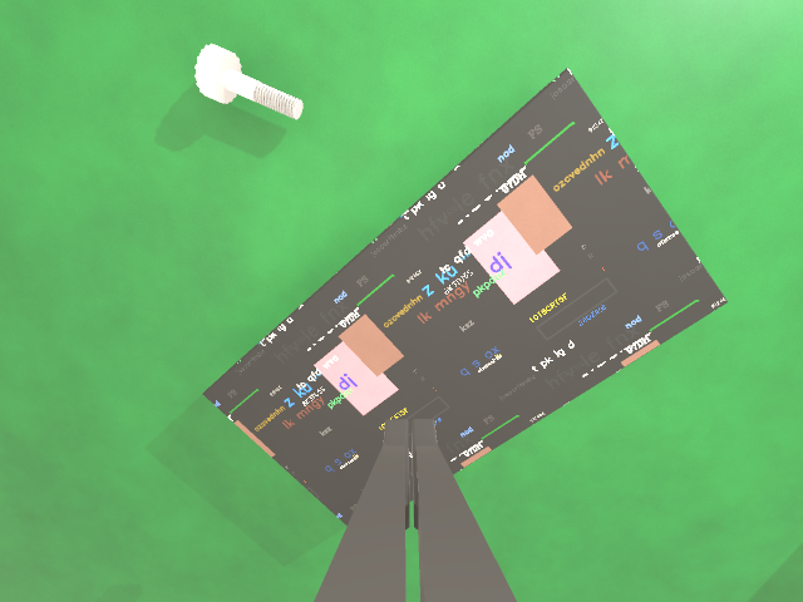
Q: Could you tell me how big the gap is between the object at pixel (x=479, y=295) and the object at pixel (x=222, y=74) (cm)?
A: 7.1
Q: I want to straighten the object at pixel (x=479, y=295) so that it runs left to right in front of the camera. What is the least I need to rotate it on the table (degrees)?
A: 41
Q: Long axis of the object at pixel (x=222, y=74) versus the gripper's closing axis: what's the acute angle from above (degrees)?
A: 23
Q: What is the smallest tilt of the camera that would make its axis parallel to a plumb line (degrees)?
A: 18
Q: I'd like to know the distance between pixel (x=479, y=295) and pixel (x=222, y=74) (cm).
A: 16.5
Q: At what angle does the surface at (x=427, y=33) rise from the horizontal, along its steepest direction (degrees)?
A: 0
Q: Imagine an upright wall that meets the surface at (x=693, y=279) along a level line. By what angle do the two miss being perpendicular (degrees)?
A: 0
